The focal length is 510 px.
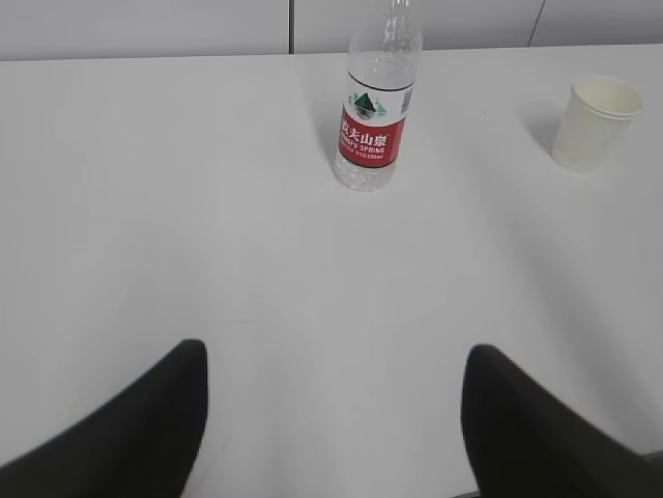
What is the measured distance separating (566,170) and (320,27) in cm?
37.8

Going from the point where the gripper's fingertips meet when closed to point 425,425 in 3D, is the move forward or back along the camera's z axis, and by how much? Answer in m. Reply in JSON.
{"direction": "forward", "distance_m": 0.241}

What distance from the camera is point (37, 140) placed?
1.772ft

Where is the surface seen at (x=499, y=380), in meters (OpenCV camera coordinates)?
(0.033, 0.029, 0.100)

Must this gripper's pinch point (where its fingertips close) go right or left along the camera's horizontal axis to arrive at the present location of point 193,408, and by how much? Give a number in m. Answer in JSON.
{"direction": "left", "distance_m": 0.026}

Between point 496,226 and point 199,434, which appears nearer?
point 199,434

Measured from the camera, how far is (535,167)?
1.888 ft

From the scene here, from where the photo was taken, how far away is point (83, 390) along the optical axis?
14.15 inches

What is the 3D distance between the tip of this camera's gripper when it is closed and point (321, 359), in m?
0.278

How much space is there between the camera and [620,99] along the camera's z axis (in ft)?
1.804

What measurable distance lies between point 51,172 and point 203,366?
485mm

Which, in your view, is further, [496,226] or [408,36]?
[496,226]

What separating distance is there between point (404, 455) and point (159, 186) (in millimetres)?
336

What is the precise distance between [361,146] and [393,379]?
0.218 metres

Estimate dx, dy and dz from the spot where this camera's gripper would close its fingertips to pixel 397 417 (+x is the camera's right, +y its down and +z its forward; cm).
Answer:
(4.5, 10.0, 24.3)

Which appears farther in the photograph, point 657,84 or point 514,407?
point 657,84

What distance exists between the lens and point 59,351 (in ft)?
1.242

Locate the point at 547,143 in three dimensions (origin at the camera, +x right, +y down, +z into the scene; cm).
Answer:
(25.6, -10.4, 60.9)

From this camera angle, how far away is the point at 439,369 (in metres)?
0.389

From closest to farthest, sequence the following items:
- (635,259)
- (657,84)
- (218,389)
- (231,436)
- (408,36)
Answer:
1. (218,389)
2. (231,436)
3. (408,36)
4. (635,259)
5. (657,84)

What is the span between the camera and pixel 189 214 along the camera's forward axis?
0.484 meters

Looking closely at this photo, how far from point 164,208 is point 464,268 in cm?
28.7

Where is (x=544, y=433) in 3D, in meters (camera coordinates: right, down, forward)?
(0.034, 0.032, 0.082)

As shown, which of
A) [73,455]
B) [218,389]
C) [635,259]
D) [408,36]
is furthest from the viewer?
[635,259]

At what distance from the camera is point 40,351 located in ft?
1.238

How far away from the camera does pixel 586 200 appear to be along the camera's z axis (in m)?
0.543

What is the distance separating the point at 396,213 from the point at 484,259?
0.312 ft
